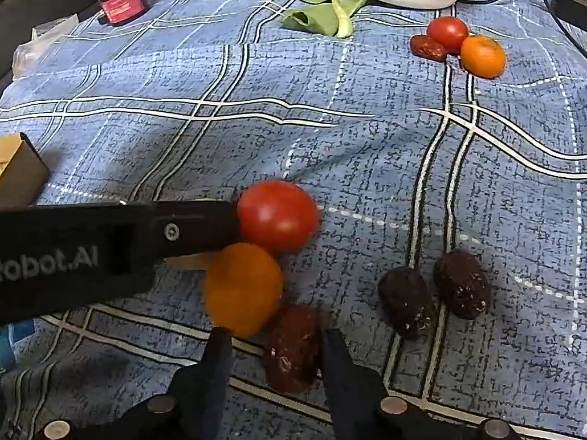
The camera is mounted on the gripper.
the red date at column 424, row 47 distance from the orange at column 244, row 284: 20.3 cm
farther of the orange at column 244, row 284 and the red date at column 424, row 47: the red date
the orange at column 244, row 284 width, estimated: 2.7 cm
